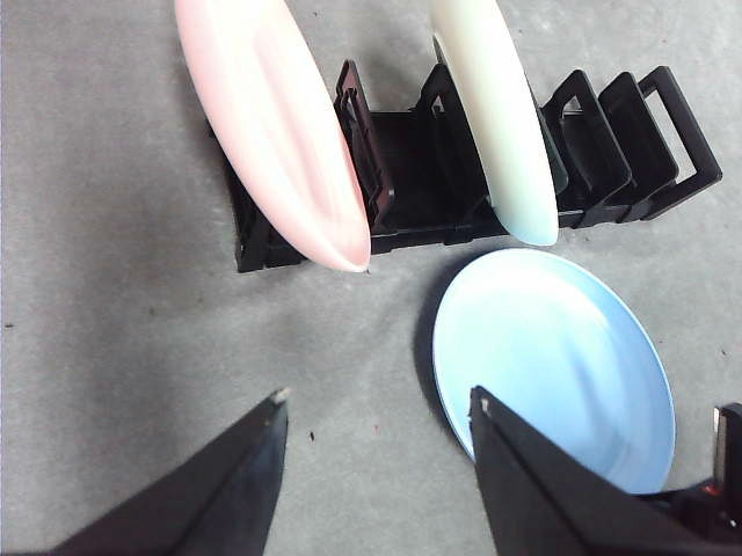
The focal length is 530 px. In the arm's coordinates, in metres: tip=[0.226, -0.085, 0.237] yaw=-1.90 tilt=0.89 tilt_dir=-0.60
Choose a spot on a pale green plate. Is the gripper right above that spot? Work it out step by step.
Pale green plate: at (499, 129)
Where the gripper would land: (263, 498)
Error right in the image ≈ 0.094 m
Error up in the image ≈ 0.181 m
Image right, in the arm's axes = (cos(yaw), sin(yaw)) = (cos(-1.90), sin(-1.90)) = (-0.323, -0.946)
Image up, in the arm's axes = (-sin(yaw), cos(yaw)) = (0.946, -0.323)
Move = error right × image right + error up × image up = 0.094 × (-0.323, -0.946) + 0.181 × (0.946, -0.323) = (0.141, -0.147) m
Target = tip + move = (0.226, -0.085) + (0.141, -0.147) = (0.367, -0.232) m
Distance to move = √(0.141² + (-0.147)²) = 0.204 m
Lined up (within 0.02 m)? 0.204 ≥ 0.02, so no
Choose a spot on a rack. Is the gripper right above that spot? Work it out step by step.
Rack: at (406, 162)
Where the gripper would land: (263, 498)
Error right in the image ≈ 0.084 m
Error up in the image ≈ 0.246 m
Image right, in the arm's axes = (cos(yaw), sin(yaw)) = (cos(-1.90), sin(-1.90)) = (-0.323, -0.946)
Image up, in the arm's axes = (-sin(yaw), cos(yaw)) = (0.946, -0.323)
Move = error right × image right + error up × image up = 0.084 × (-0.323, -0.946) + 0.246 × (0.946, -0.323) = (0.206, -0.159) m
Target = tip + move = (0.226, -0.085) + (0.206, -0.159) = (0.432, -0.244) m
Distance to move = √(0.206² + (-0.159)²) = 0.260 m
Lined up (within 0.02 m)? 0.260 ≥ 0.02, so no
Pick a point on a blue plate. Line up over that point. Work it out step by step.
Blue plate: at (557, 349)
Where the gripper would land: (263, 498)
Error right in the image ≈ 0.218 m
Error up in the image ≈ 0.115 m
Image right, in the arm's axes = (cos(yaw), sin(yaw)) = (cos(-1.90), sin(-1.90)) = (-0.323, -0.946)
Image up, in the arm's axes = (-sin(yaw), cos(yaw)) = (0.946, -0.323)
Move = error right × image right + error up × image up = 0.218 × (-0.323, -0.946) + 0.115 × (0.946, -0.323) = (0.038, -0.243) m
Target = tip + move = (0.226, -0.085) + (0.038, -0.243) = (0.264, -0.328) m
Distance to move = √(0.038² + (-0.243)²) = 0.246 m
Lined up before the move (within 0.02 m)? 0.246 ≥ 0.02, so no
